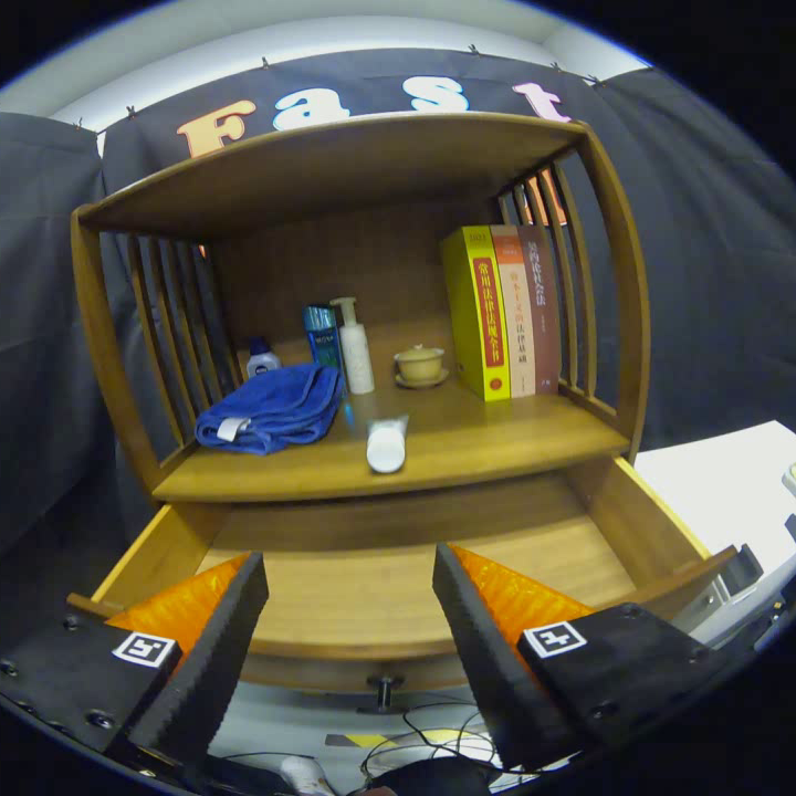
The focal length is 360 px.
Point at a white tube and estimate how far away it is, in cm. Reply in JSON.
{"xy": [388, 442], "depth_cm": 34.6}
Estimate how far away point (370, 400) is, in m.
0.574
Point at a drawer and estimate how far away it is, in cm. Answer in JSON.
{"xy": [359, 586], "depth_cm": 35.2}
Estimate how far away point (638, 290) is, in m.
0.233
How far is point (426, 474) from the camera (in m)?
0.334
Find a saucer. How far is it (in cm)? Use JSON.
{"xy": [421, 384], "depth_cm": 58.6}
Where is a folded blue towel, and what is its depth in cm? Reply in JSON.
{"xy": [271, 409], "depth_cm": 44.6}
